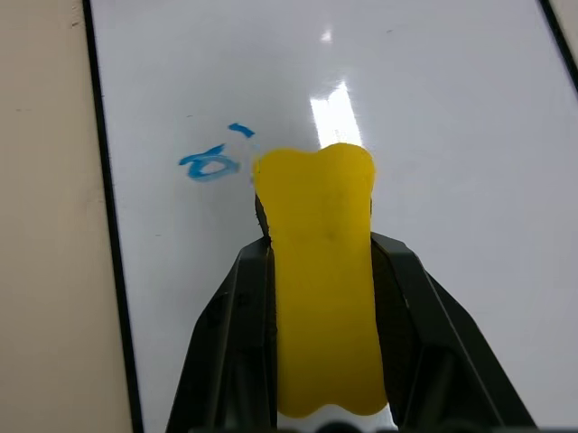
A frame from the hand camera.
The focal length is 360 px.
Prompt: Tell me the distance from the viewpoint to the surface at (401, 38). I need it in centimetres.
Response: Approx. 13.8 centimetres.

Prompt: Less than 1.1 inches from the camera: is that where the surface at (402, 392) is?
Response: No.

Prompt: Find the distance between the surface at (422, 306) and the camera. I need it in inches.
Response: Approx. 2.6 inches.

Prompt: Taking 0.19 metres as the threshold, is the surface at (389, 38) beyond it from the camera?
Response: No.

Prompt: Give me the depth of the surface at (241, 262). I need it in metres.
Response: Approx. 0.082 metres.

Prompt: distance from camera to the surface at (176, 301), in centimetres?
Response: Approx. 13.0 centimetres.

